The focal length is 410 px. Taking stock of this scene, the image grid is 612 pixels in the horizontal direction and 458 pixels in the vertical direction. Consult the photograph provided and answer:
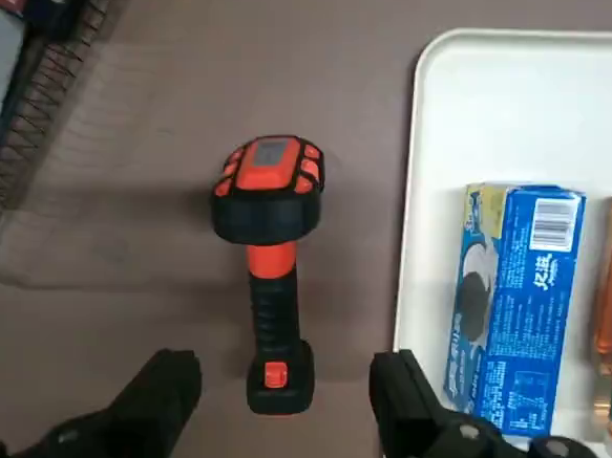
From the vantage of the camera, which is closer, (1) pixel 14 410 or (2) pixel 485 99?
(2) pixel 485 99

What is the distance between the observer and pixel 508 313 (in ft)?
0.88

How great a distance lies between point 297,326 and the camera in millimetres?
277

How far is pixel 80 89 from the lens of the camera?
0.33 meters

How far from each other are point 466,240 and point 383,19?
0.18 meters

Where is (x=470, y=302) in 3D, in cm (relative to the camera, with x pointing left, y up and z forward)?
(-12.2, -5.4, 29.7)

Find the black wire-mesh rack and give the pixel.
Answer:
(35, 114)

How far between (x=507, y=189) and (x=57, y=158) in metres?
0.34

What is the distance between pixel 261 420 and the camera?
35.5cm

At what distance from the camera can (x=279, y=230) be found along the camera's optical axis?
0.761 feet

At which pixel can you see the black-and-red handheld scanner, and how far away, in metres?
(276, 280), 0.258 metres

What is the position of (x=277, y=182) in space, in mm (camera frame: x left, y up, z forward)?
(17, 28, 244)

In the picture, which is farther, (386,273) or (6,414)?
(6,414)

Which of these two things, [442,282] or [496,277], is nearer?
[496,277]

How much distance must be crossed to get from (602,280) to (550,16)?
0.20 m

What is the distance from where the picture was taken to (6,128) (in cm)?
32.5

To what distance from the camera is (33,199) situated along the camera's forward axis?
1.124 feet

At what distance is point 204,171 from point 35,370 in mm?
242

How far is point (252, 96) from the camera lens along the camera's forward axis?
31.6 cm

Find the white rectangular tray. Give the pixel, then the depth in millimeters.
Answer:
(408, 230), 319 millimeters
